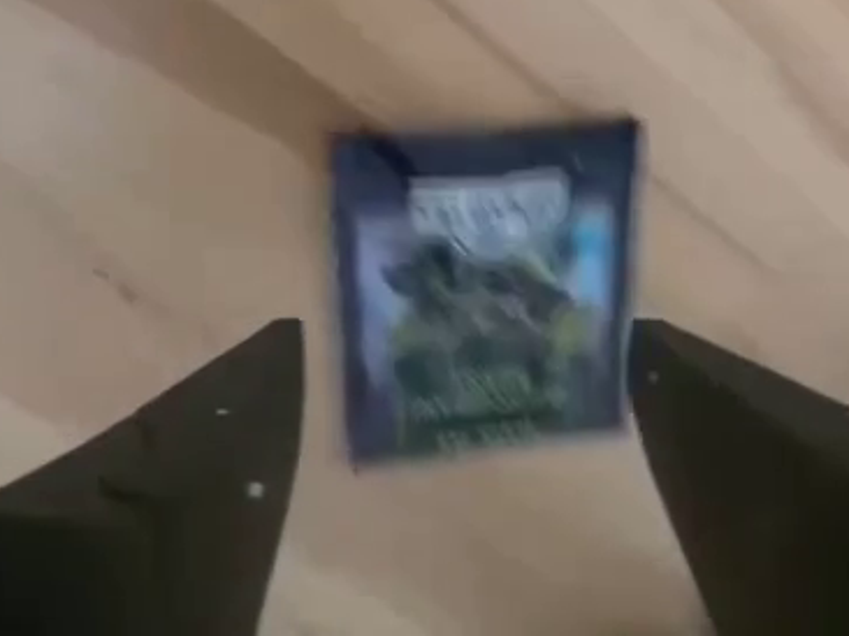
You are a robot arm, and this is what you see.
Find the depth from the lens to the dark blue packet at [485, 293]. 0.159 meters
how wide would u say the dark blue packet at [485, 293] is 0.063 meters
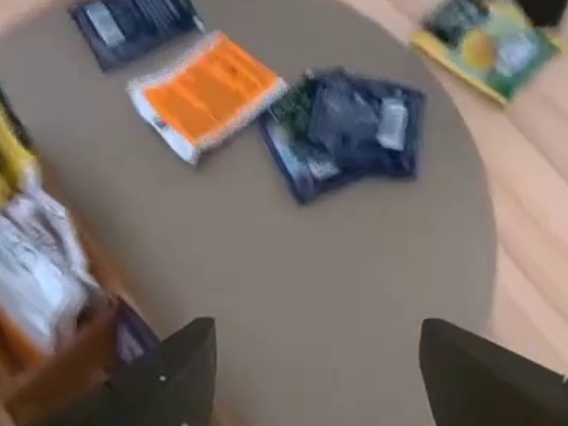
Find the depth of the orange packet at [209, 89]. 0.306 meters
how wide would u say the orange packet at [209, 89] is 0.079 meters
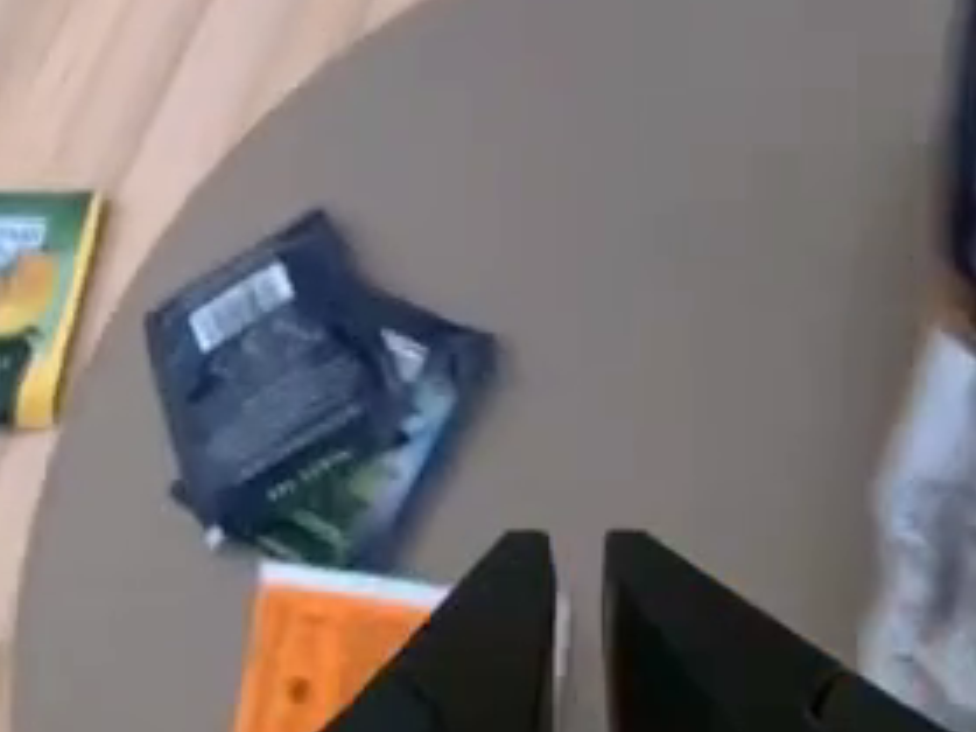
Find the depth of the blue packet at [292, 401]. 0.297 meters
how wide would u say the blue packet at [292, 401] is 0.064 meters
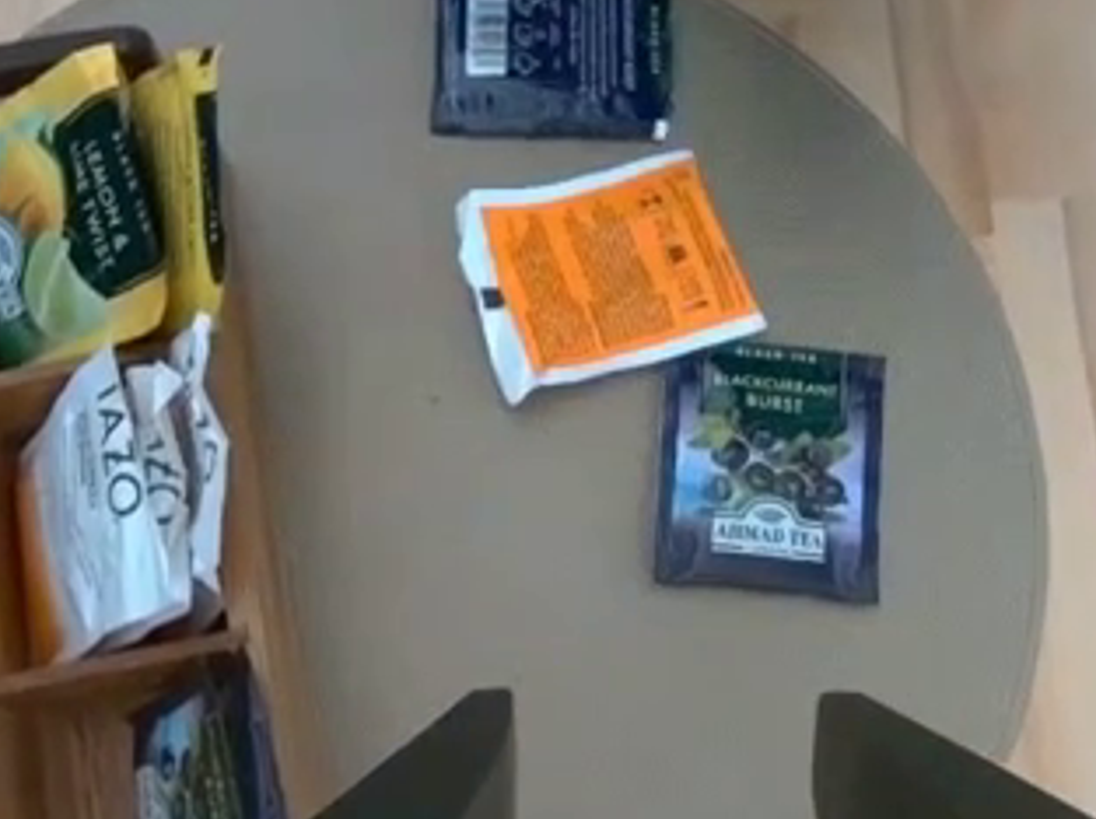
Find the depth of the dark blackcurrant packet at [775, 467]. 0.326 meters
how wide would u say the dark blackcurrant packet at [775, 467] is 0.063 meters
